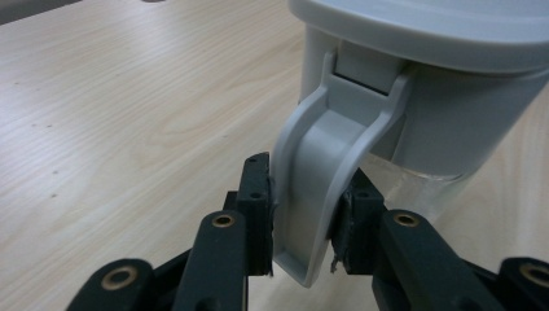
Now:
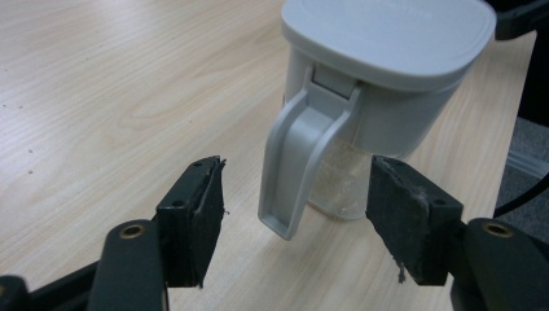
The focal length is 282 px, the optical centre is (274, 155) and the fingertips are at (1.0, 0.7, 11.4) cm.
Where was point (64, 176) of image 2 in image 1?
[88, 200]
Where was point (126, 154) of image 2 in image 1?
[155, 174]
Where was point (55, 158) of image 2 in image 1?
[80, 180]
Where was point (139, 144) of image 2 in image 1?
[169, 162]
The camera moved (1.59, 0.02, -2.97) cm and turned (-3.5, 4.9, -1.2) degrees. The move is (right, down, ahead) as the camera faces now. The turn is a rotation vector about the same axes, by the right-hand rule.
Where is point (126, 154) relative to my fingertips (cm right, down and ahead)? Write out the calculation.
Same point in image 1: (155, 174)
Lens distortion: small
With the camera's turn undone = (155, 174) rotated by (3.5, -4.9, 1.2) degrees = (126, 154)
Disparity in x = 126 - 126 = 0 px, too small to triangulate
Depth by eye ≈ 20.3 cm
Right of the camera = (x - centre x) · depth / focal length = (126 - 274) · 20.3 / 282 = -10.7 cm
Down from the camera = (y - centre y) · depth / focal length = (154 - 155) · 20.3 / 282 = -0.1 cm
From the fingertips = (right, down, depth) - fingertips = (-10.7, -0.1, 20.3) - (1.0, 0.7, 11.4) = (-11.7, -0.8, 8.9) cm
Between the fingers? no
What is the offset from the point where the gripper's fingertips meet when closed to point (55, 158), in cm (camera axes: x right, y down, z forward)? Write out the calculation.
Same point in image 1: (80, 180)
Lens distortion: small
With the camera's turn undone = (80, 180) rotated by (3.5, -4.9, 1.2) degrees = (43, 159)
Disparity in x = 43 - 55 = -12 px
Pixels from centre = 43 - 274 = -231 px
Depth = (focal length · move right - pixels from centre · move ahead) / disparity = (282 · 1.59 - (-231) · (-2.97)) / (-12) = (448.38 - 686.07) / (-12) = -237.69 / (-12) = 19.8 cm
Right of the camera ≈ -15.6 cm
Down from the camera ≈ 0.2 cm
From the fingertips = (right, down, depth) - fingertips = (-15.6, 0.2, 19.8) - (1.0, 0.7, 11.4) = (-16.6, -0.5, 8.4) cm
Between the fingers? no
